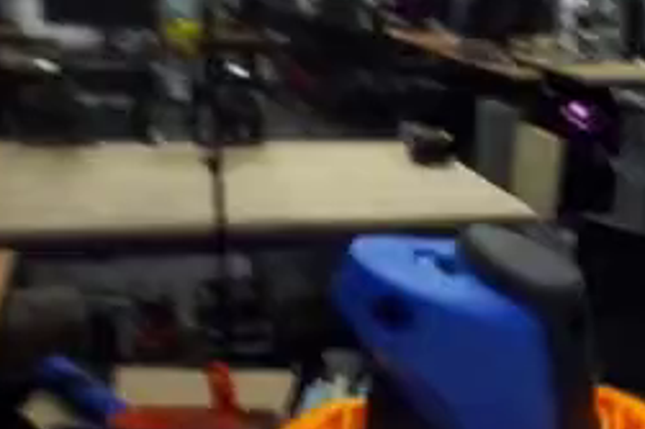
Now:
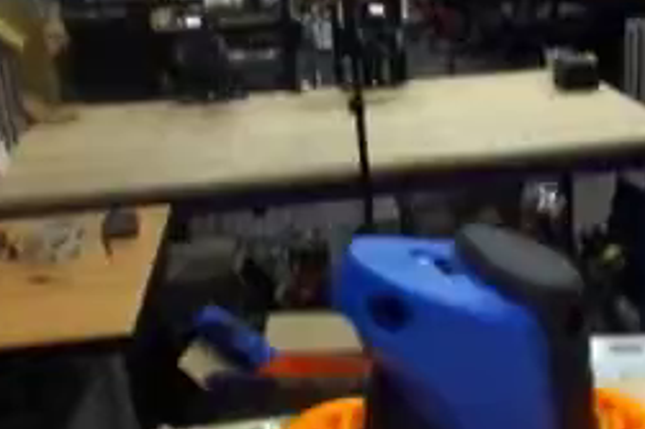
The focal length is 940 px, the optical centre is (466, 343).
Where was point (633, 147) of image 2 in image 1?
[483, 223]
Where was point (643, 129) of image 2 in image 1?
[493, 206]
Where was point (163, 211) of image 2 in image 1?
[5, 256]
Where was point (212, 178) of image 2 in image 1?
[59, 225]
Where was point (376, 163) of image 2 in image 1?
[233, 220]
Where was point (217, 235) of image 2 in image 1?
[60, 284]
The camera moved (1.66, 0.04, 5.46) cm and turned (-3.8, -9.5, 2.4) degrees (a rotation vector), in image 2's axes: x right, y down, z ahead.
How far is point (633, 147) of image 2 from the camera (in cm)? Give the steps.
Match in image 1: (483, 223)
Lens distortion: small
Corrected for the turn = (483, 223) rotated by (3.8, 9.5, -2.4) degrees = (635, 152)
Shift in y = 152 - 147 = 5 px, too small to triangulate
Estimated depth: about 228.9 cm
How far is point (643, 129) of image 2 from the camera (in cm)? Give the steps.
Match in image 1: (493, 206)
Lens distortion: small
Corrected for the turn = (493, 206) rotated by (3.8, 9.5, -2.4) degrees = (645, 134)
Shift in y = 134 - 129 = 5 px, too small to triangulate
Estimated depth: about 234.8 cm
